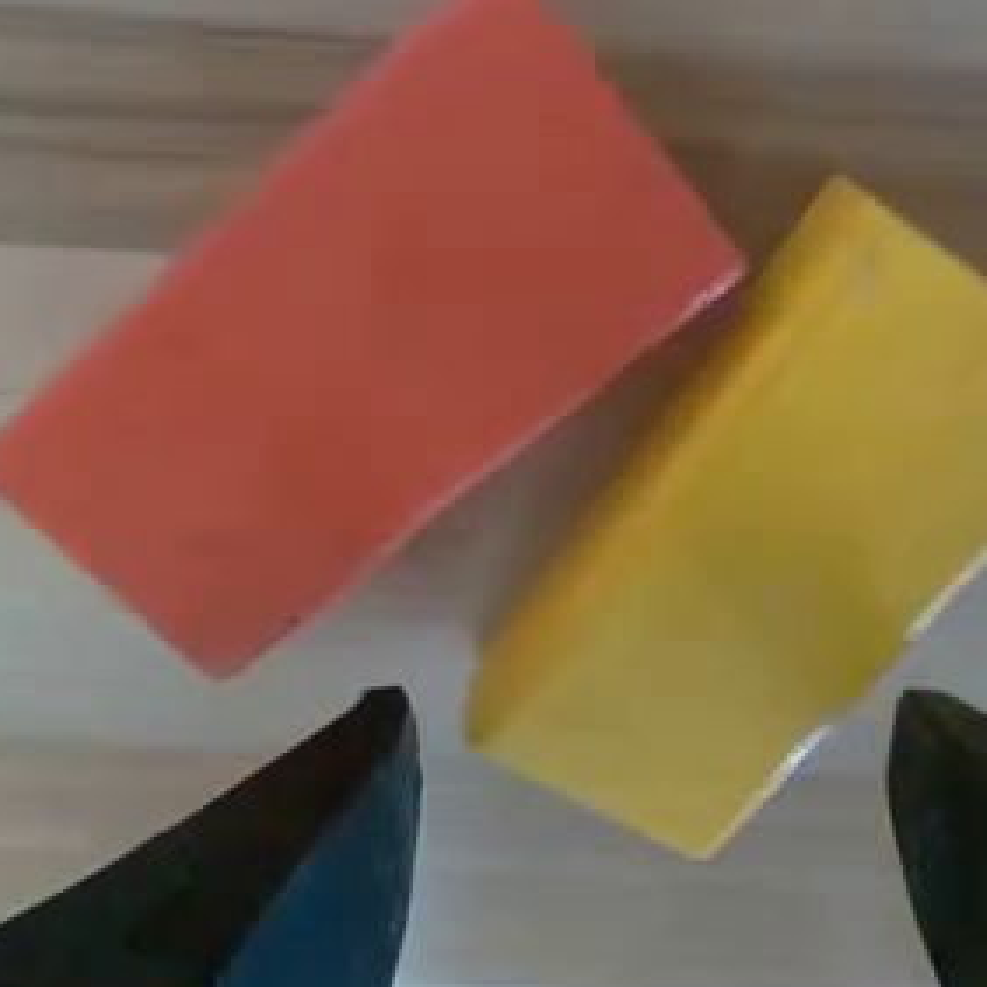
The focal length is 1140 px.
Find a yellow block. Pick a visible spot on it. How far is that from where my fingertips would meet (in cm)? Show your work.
Where the fingertips would meet: at (664, 746), depth: about 10.9 cm
Yellow block: at (894, 414), depth: about 9.4 cm
Forward = object depth - fingertip depth = 9.4 - 10.9 = -1.5 cm
Right of the fingertips: about 1.8 cm
Down from the fingertips: about -3.0 cm
Distance = sqrt(forward^2 + right^2 + down^2) = sqrt((-1.5)^2 + 1.8^2 + (-3.0)^2) = 3.8 cm
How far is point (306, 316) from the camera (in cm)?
8.9
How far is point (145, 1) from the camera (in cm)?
9.2
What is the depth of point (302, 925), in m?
0.07
